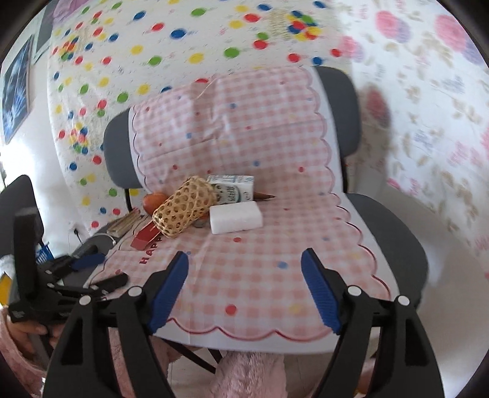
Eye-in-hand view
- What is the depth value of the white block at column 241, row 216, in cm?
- 36.7 cm
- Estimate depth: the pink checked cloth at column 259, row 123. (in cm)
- 43.1 cm
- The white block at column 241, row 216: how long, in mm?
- 100 mm
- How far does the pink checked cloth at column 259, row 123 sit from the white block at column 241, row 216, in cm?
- 23.5 cm
